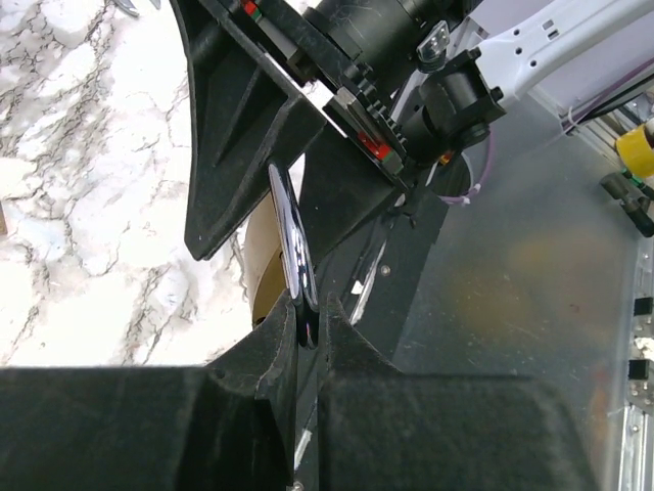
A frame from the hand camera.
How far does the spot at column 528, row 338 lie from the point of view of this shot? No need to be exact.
0.53 m, roughly.
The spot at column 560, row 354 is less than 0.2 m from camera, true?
Nope
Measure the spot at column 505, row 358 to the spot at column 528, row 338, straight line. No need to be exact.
0.05 m
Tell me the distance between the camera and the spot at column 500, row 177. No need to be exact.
Close to 0.60 m.
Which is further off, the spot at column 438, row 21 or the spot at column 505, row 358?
The spot at column 505, row 358 is further.
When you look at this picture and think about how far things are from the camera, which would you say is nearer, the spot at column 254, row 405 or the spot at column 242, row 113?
Looks like the spot at column 254, row 405.
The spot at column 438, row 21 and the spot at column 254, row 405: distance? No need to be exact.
It comes to 0.20 m.
